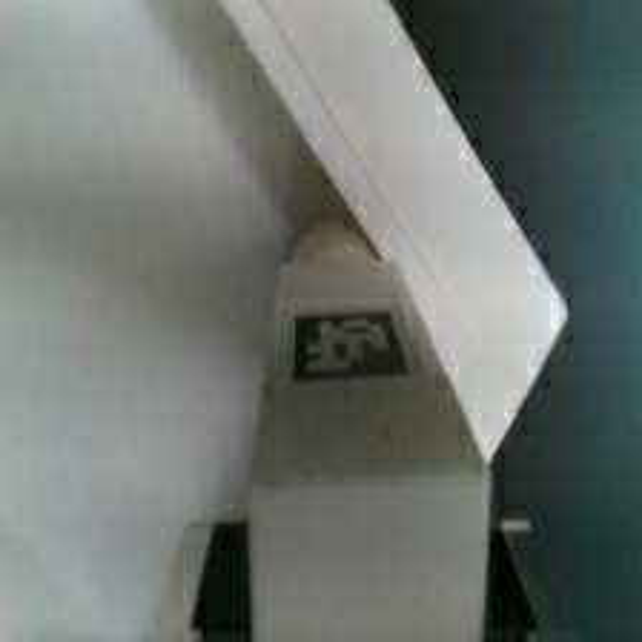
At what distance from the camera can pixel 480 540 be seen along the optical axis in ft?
0.204

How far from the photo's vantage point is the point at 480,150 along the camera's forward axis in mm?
146

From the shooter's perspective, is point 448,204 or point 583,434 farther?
point 583,434

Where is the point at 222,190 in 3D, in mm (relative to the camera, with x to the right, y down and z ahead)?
(-33, -22, 143)

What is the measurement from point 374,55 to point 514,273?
0.167ft

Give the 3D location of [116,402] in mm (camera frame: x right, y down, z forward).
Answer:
(-70, 16, 152)

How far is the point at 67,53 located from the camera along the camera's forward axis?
0.443 ft

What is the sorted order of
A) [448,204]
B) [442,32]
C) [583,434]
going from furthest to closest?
[583,434]
[442,32]
[448,204]

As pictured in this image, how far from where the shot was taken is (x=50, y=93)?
0.136m

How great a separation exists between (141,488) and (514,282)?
0.414 ft

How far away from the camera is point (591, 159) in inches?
5.86

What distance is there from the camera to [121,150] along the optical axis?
140 mm

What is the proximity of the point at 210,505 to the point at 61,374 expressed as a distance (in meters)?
0.055

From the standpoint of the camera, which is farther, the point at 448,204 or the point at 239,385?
the point at 239,385

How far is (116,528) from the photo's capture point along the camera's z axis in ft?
0.524

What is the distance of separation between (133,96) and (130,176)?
0.045 ft

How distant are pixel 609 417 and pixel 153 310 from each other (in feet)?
0.525

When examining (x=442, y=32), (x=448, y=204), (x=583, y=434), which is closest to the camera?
(x=448, y=204)

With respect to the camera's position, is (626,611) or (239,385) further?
(626,611)

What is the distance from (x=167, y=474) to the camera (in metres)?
0.157

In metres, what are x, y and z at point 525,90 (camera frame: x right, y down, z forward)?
(0.064, -0.040, 0.144)

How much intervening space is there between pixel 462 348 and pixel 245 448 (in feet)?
0.249

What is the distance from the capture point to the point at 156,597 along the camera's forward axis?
6.45 inches
